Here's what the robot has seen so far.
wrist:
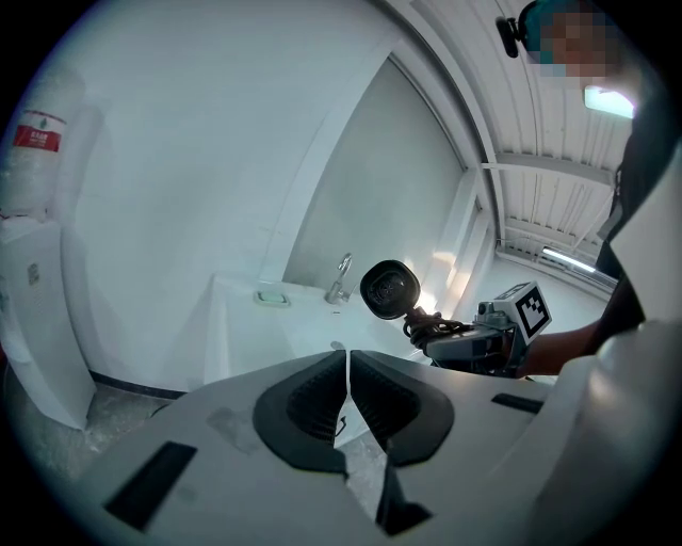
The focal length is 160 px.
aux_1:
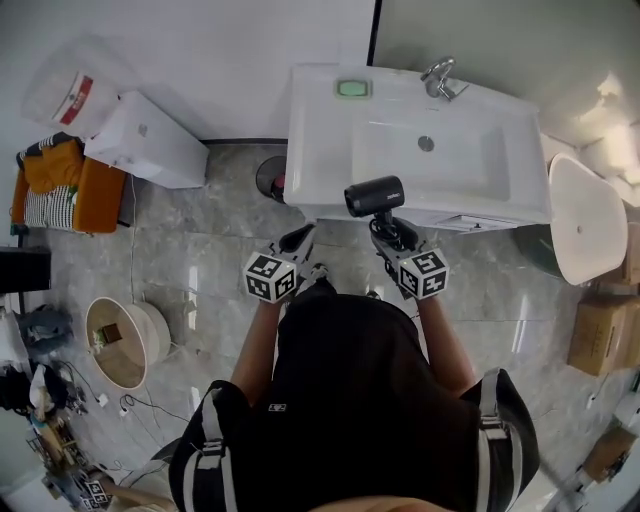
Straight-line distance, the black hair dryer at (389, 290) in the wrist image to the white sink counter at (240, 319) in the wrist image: 428mm.
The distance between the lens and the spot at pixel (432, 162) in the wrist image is 1144mm.
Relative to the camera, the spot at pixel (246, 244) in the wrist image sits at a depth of 535mm.
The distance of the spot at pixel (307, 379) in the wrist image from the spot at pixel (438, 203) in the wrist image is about 1804mm.
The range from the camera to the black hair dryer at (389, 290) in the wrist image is 181mm.
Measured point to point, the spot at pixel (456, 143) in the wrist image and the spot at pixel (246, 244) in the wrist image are 2156mm apart.
